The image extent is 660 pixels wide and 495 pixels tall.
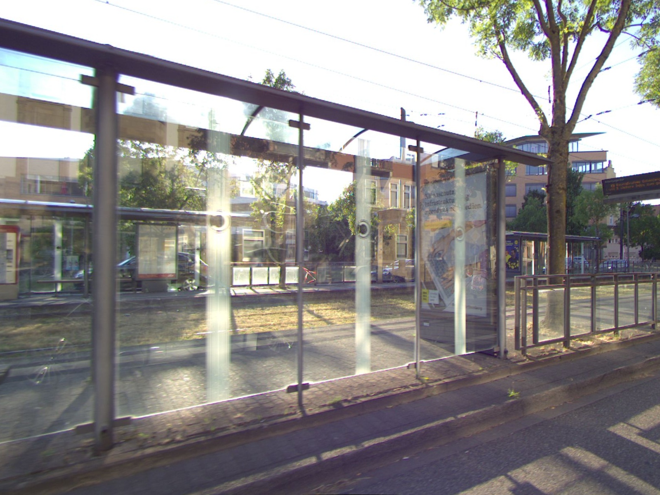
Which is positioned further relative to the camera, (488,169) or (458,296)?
(488,169)

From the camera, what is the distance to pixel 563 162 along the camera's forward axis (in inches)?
250

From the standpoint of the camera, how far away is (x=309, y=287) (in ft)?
46.1

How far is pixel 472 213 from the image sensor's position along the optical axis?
5.04 metres

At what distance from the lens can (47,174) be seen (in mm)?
56074

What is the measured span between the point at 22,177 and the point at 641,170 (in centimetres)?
6507

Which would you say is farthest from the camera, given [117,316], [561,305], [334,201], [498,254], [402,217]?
[334,201]

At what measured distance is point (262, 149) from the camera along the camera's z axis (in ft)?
15.8

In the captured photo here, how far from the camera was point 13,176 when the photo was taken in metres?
52.4

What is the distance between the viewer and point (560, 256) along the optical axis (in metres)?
6.36

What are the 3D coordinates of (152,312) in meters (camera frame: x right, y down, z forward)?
(-4.33, 1.55, 10.27)

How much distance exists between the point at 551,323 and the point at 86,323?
8929 millimetres

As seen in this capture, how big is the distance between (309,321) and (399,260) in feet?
36.9

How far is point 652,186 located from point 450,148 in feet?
24.6

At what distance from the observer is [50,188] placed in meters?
56.4

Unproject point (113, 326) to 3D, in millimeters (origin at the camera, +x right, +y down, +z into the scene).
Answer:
(-4338, 1523, 8461)

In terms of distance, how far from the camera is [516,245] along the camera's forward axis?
73.9 ft

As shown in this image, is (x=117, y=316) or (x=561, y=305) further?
(x=117, y=316)

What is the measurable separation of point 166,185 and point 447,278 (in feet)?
73.3

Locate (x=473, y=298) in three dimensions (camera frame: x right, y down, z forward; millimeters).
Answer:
(1796, 607, 4973)

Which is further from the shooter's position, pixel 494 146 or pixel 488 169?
pixel 488 169

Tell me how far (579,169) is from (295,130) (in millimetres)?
68327

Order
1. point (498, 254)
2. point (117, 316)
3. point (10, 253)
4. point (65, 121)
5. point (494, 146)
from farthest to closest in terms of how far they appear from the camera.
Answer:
point (10, 253), point (117, 316), point (498, 254), point (494, 146), point (65, 121)
